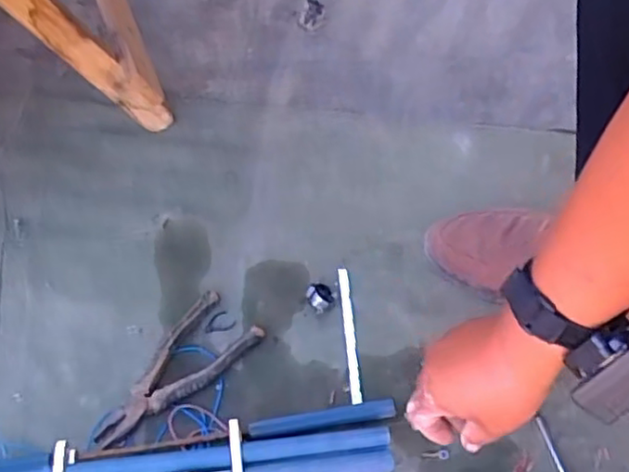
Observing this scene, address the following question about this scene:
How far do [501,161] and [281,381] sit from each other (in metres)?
0.335

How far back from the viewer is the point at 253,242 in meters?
0.641

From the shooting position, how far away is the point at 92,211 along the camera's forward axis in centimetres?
65.4

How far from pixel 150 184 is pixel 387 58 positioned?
32.9 centimetres

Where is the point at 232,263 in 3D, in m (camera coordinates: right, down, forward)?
(-0.080, 0.027, 0.629)

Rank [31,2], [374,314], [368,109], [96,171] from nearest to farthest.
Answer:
[31,2], [374,314], [96,171], [368,109]

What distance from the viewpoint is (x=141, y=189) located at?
666mm

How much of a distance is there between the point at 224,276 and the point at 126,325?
101 mm

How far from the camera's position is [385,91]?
76.4 centimetres

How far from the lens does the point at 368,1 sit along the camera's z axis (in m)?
0.832

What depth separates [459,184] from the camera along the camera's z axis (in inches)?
26.83

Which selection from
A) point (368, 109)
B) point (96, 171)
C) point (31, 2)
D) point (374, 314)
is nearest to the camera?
point (31, 2)

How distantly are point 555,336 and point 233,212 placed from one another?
1.172 ft

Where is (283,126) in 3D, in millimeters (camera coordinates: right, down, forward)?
(-34, -120, 713)

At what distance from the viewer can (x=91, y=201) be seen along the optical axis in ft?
2.161

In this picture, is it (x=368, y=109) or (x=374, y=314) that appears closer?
(x=374, y=314)

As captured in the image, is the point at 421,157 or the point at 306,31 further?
the point at 306,31

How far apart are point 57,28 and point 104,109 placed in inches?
6.12

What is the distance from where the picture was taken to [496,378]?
0.438m

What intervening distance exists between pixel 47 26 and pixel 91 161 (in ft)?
0.541

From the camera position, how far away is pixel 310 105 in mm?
740

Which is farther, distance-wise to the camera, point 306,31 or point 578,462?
point 306,31

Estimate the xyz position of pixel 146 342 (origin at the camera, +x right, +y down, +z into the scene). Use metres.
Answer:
(-0.152, 0.097, 0.581)
